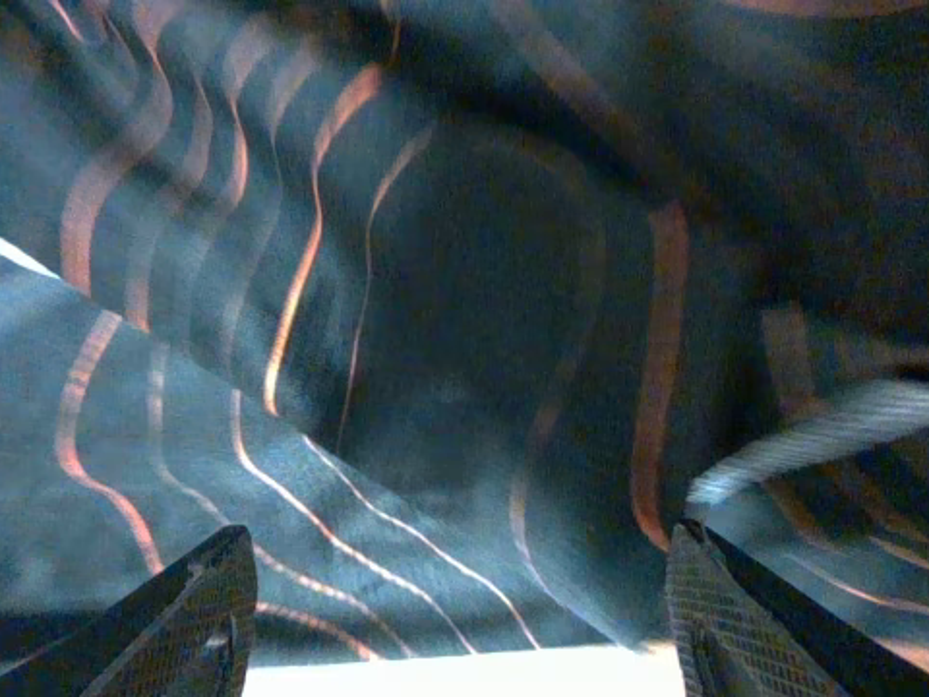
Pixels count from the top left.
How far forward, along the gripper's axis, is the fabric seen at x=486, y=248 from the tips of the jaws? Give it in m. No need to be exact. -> 0.04 meters from the fingertips.
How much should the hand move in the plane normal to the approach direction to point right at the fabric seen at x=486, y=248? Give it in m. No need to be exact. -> The gripper should go 0.01 meters right and 0.04 meters up.
